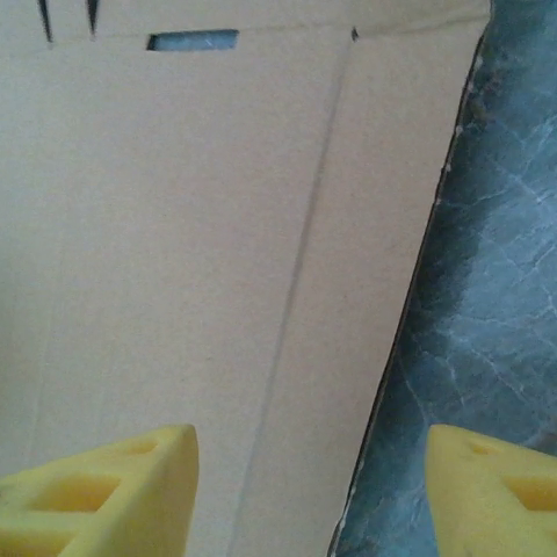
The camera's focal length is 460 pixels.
### Which way should the gripper drift, left or right, to steer clear of the plain brown cardboard paper box @ (179,232)?
(A) right
(B) left
(A)

### If the plain brown cardboard paper box @ (179,232) were pushed to the left in the image, would it end up nearer the photo's centre?
(A) no
(B) yes
(A)

